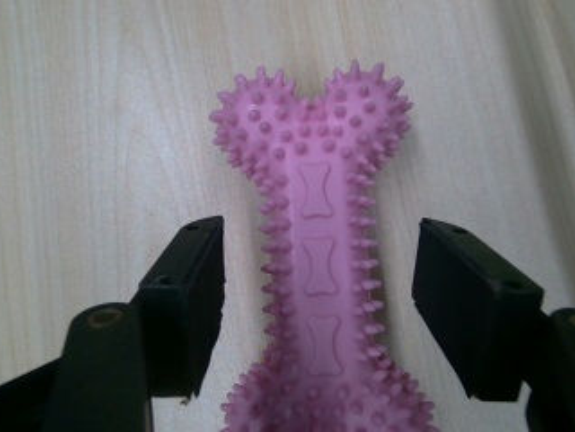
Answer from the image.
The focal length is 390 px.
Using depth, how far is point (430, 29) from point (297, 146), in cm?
They're about 7.4cm apart.
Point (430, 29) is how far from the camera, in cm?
13.8cm or so.
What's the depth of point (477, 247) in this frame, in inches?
Maybe 3.2in.
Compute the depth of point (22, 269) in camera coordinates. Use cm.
Around 13.7cm.
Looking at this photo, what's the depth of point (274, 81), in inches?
4.4in, roughly.
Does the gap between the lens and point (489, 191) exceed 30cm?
no
